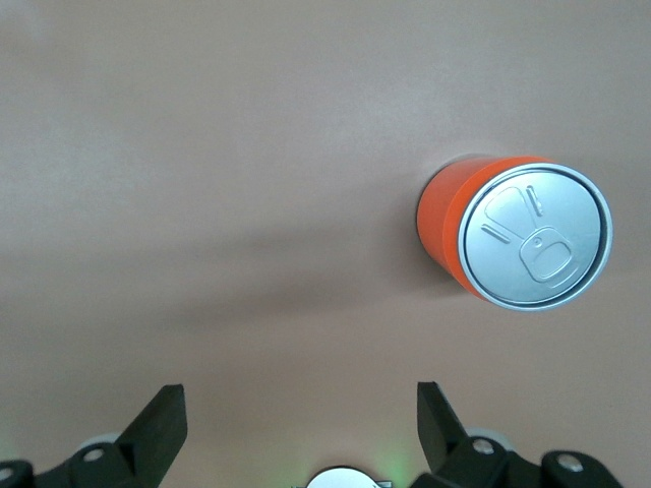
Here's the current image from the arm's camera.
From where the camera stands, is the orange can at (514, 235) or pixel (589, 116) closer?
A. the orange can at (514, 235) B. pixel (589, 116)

A

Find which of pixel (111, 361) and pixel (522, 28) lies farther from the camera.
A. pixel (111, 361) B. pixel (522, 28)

A

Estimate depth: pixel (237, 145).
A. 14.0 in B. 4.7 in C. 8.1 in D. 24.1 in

D

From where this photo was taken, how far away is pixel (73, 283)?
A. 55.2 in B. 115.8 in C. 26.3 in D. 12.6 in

C

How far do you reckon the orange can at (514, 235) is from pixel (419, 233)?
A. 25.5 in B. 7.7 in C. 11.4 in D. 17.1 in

B

